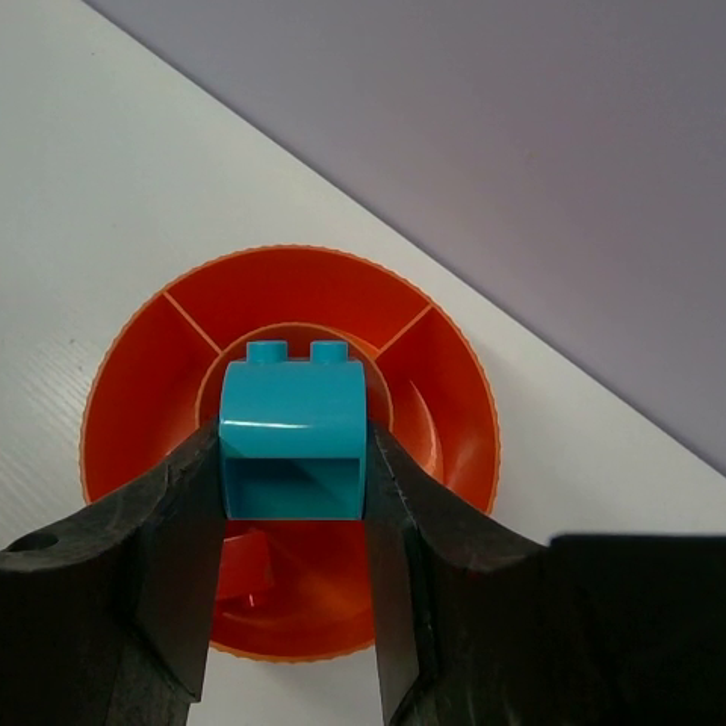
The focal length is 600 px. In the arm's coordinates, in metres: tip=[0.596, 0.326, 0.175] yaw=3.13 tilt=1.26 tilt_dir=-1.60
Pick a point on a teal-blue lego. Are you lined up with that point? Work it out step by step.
Teal-blue lego: pixel (292, 439)
Going straight down, the gripper lands at: (295, 433)
Error right in the picture ≈ -0.001 m
Error up in the picture ≈ -0.004 m
Picture right, in the arm's axes = (cos(yaw), sin(yaw)) = (cos(3.13), sin(3.13)) = (-1.000, 0.012)
Picture up, in the arm's axes = (-sin(yaw), cos(yaw)) = (-0.012, -1.000)
Move = error right · picture right + error up · picture up = -0.001 · (-1.000, 0.012) + (-0.004) · (-0.012, -1.000) = (0.001, 0.004) m
New position = tip + move = (0.596, 0.326) + (0.001, 0.004) = (0.597, 0.330) m
Length of the move = √(0.001² + 0.004²) = 0.004 m
Lined up (within 0.02 m)? 0.004 < 0.02, so yes
